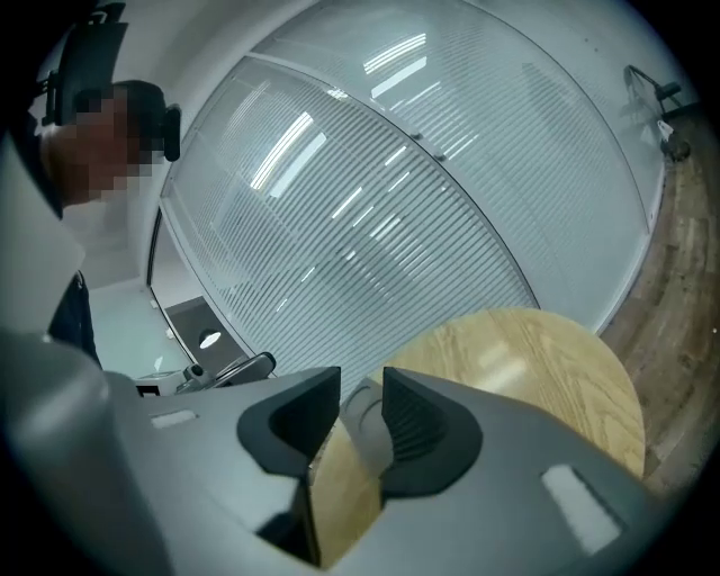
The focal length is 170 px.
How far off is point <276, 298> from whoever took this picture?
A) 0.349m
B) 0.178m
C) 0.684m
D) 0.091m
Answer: C) 0.684m
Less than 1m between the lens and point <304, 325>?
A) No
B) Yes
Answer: B) Yes
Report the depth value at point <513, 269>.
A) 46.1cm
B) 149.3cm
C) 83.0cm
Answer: A) 46.1cm
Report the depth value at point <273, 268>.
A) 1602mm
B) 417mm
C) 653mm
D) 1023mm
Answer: C) 653mm
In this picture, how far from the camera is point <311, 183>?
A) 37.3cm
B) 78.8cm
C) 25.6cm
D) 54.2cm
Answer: D) 54.2cm
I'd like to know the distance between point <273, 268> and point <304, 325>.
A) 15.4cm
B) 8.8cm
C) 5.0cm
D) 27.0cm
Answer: D) 27.0cm
